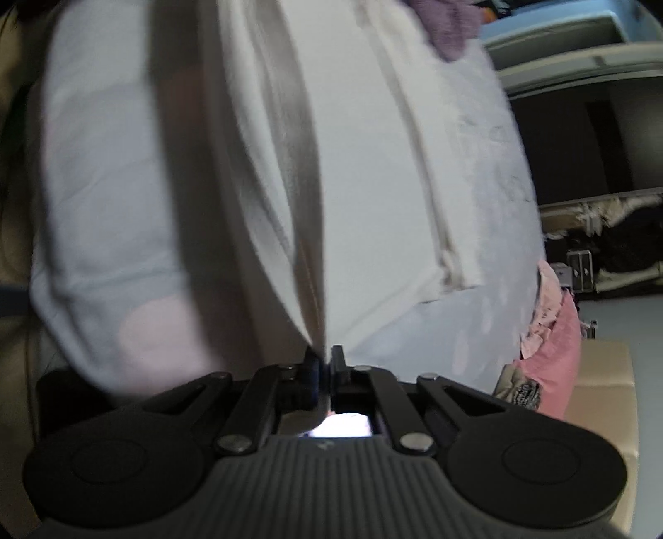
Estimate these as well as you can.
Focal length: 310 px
In the real scene, the point at (313, 306) and the point at (134, 322) are separated by 10.4 cm, point to point.
Looking through the camera, the point at (165, 275) is about 16.3 cm away.
The point at (469, 438) has a depth from the camera of 5.5 cm.
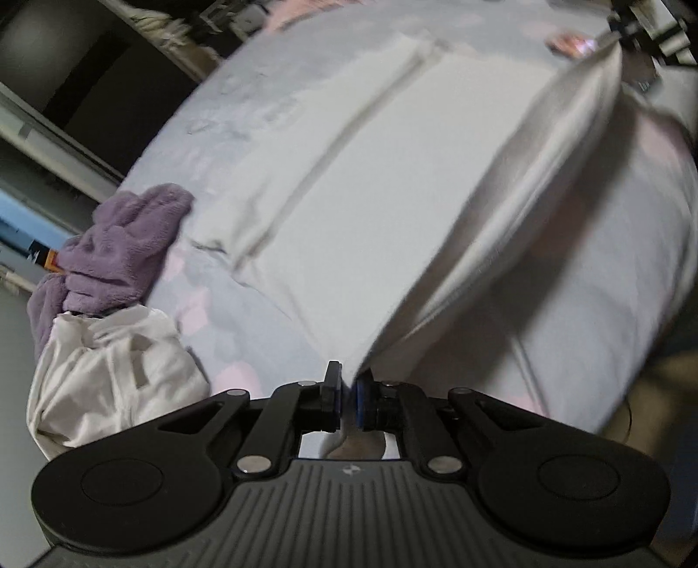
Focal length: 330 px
In the real scene, the point at (537, 347) and the point at (482, 155) are separated by 18.5 cm, point to point.
Looking through the camera, the point at (160, 73) is about 166.9 cm away.
The point at (537, 347) has a depth from the camera of 19.4 cm.
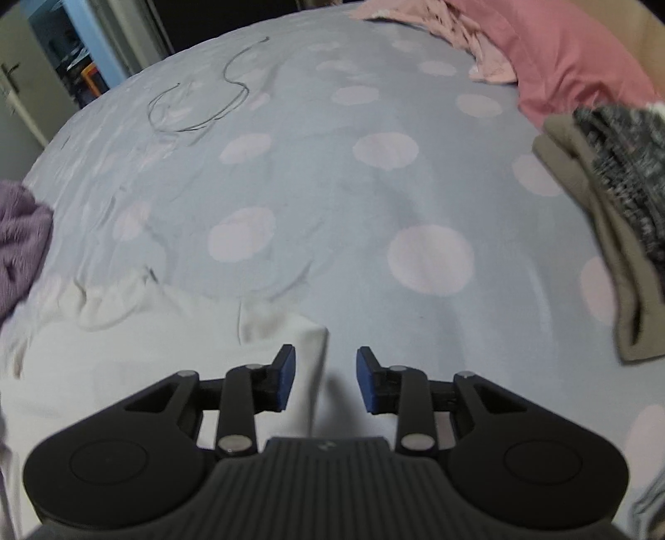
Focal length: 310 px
In the real scene, the point at (520, 224) and the point at (177, 407) are separated by 29.8 cm, point to point.
Looking through the camera, the point at (285, 286) is about 26.0 cm away.
The point at (462, 458) has a depth from the camera of 5.0 cm.
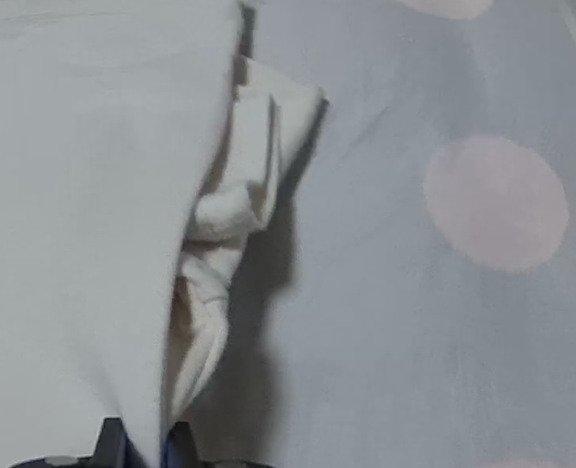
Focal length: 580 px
In the real scene, the point at (255, 44) and the point at (483, 451) are separated by 23.4 cm, point to point.
Looking through the camera, the point at (483, 451) is about 22.7 cm away.
The point at (261, 239) has a depth from the camera of 26.9 cm.
